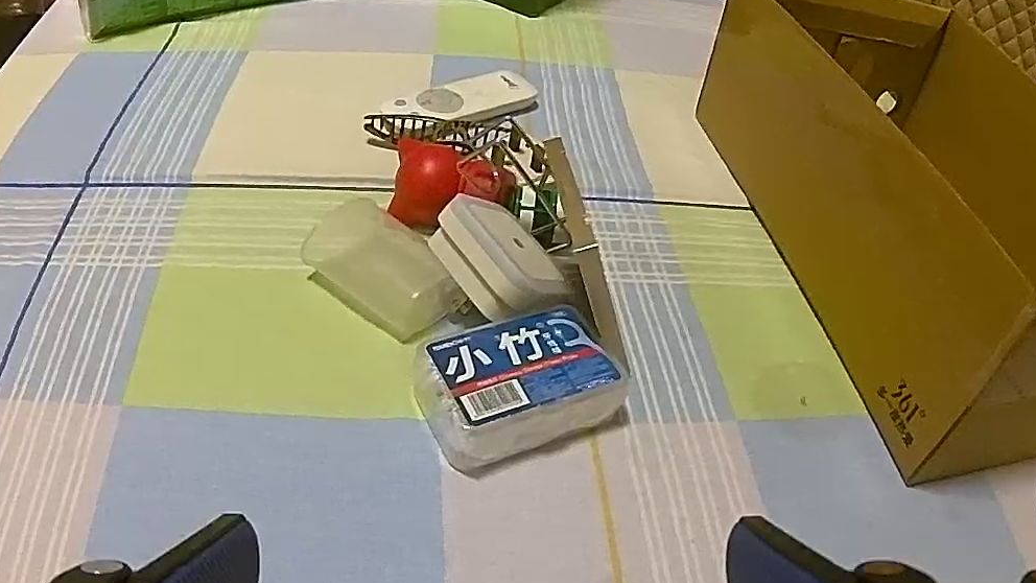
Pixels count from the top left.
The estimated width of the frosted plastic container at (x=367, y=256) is 5.1 centimeters.
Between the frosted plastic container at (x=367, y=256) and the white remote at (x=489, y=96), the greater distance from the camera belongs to the white remote.
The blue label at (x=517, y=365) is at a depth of 33.9 centimeters.
